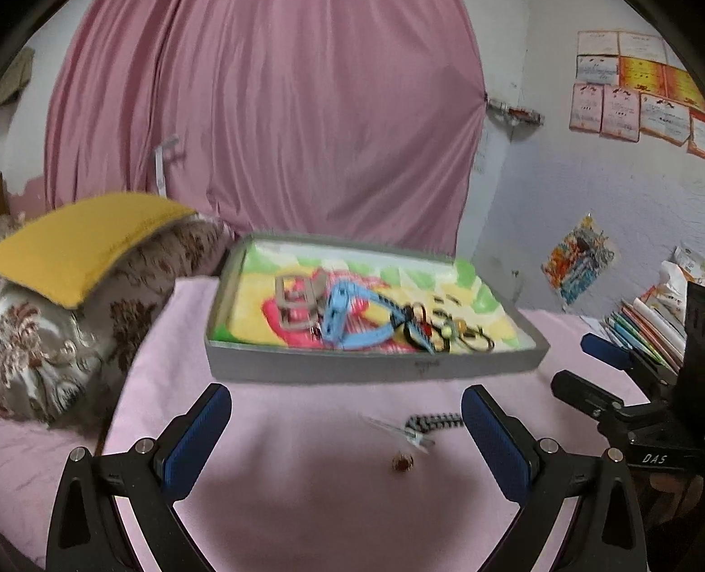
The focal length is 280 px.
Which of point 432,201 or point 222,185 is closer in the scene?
point 222,185

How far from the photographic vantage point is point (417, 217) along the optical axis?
1.389m

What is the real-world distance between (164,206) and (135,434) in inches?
27.31

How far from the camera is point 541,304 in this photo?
1.072 m

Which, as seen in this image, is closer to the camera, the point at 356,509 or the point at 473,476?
the point at 356,509

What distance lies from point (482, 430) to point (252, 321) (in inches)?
8.43

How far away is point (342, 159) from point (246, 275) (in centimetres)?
105.5

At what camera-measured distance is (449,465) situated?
155 mm

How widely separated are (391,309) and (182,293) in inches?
8.55

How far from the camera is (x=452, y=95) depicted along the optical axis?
1.076 metres

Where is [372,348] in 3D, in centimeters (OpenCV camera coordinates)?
(1.8, 5.6, 24.5)

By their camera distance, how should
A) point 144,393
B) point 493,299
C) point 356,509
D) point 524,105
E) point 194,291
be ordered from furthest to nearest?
point 524,105
point 493,299
point 194,291
point 144,393
point 356,509

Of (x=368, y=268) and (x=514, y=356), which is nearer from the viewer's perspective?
(x=514, y=356)

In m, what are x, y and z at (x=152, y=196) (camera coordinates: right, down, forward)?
(-0.575, -0.275, 0.626)

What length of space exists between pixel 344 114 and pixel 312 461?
50.82 inches

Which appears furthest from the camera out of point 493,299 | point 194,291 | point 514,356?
point 493,299

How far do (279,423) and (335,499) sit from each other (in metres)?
0.064

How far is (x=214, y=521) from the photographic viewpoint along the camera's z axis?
0.303ft

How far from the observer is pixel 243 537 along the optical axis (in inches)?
3.54

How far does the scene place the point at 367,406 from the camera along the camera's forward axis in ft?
0.629

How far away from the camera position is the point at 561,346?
0.345 metres

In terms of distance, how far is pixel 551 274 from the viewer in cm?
102.9

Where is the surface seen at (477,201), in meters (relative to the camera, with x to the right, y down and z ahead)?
(0.717, -0.495, 1.434)
